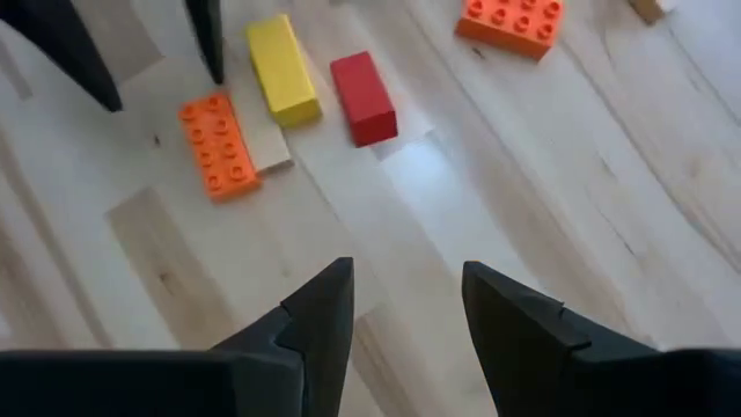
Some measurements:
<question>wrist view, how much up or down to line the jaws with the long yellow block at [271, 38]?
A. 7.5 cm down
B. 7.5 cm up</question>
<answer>B</answer>
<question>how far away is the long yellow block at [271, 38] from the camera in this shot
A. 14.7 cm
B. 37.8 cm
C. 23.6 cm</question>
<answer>C</answer>
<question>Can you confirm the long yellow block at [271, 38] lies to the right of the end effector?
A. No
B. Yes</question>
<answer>A</answer>
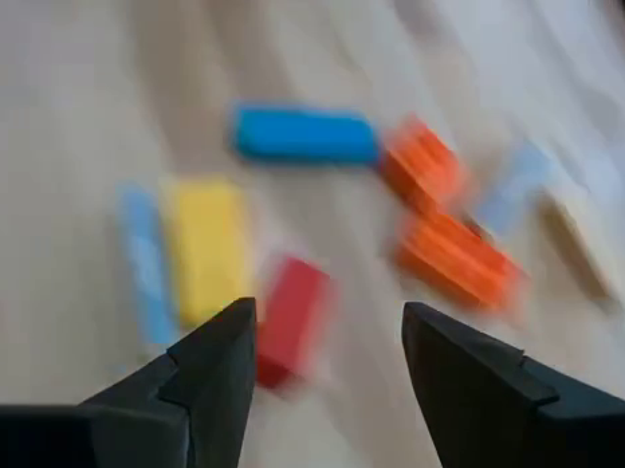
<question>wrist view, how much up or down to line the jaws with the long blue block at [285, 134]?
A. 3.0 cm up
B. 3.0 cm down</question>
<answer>A</answer>
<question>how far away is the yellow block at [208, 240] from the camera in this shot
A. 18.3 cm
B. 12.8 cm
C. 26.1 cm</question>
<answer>A</answer>
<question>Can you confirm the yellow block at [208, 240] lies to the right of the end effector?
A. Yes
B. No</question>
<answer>B</answer>
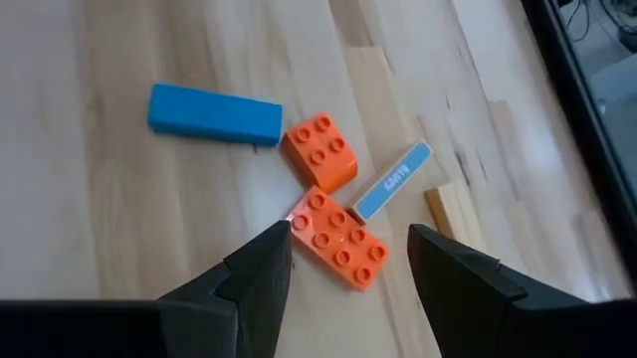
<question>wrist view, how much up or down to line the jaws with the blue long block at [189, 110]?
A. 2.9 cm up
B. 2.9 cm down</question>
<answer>A</answer>
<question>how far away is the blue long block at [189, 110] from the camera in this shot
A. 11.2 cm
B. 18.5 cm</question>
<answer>B</answer>
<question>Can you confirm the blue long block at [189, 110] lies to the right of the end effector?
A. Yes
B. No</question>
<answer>B</answer>
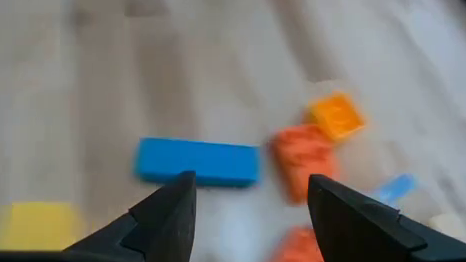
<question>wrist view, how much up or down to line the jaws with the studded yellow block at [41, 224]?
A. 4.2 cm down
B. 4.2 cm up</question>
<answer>A</answer>
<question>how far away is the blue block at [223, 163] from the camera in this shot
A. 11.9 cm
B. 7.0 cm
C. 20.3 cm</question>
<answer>C</answer>
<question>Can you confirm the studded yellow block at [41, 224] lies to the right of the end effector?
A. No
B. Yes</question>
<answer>A</answer>
